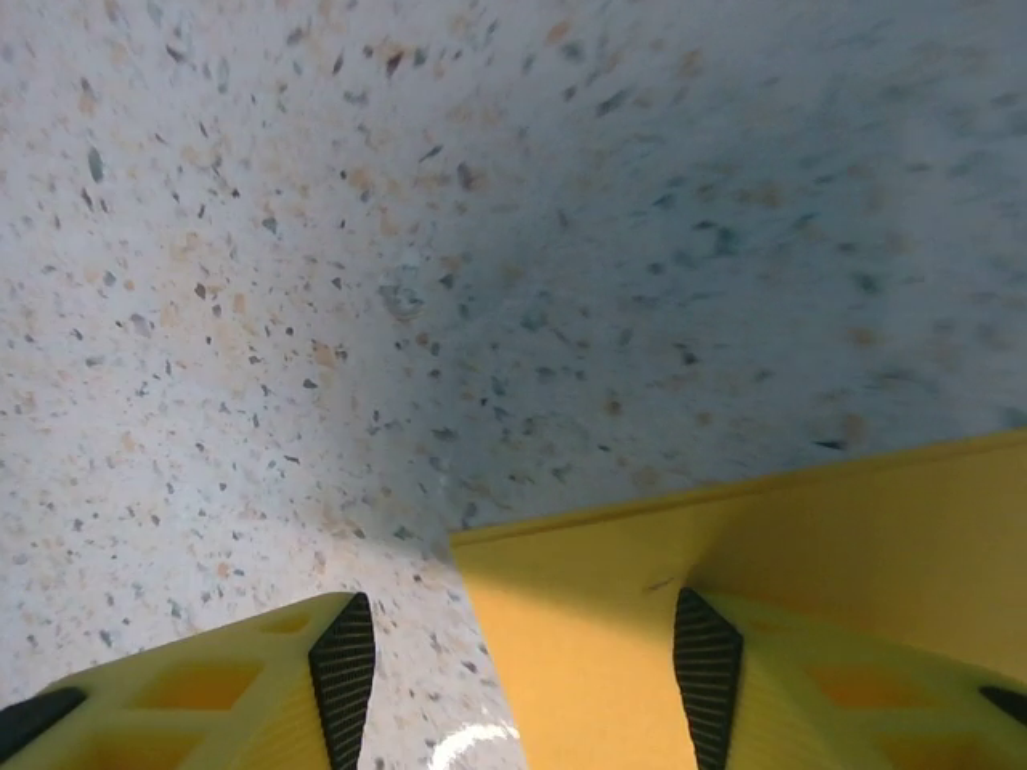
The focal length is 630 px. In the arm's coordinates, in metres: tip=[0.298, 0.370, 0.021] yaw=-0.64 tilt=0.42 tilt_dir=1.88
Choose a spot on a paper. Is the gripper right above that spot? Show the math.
Paper: pixel (669, 589)
Spot straight below the gripper: (543, 594)
Offset right in the image ≈ 0.020 m
Offset up in the image ≈ 0.005 m
Image right, in the arm's axes = (cos(yaw), sin(yaw)) = (cos(-0.64), sin(-0.64)) = (0.802, -0.597)
Image up, in the arm's axes = (-sin(yaw), cos(yaw)) = (0.597, 0.802)
Move = offset right × image right + offset up × image up = 0.020 × (0.802, -0.597) + 0.005 × (0.597, 0.802) = (0.019, -0.008) m
Target = tip + move = (0.298, 0.370) + (0.019, -0.008) = (0.317, 0.362) m
Length of the move = √(0.019² + (-0.008)²) = 0.021 m
Lined up (within 0.02 m)? 0.021 ≥ 0.02, so no
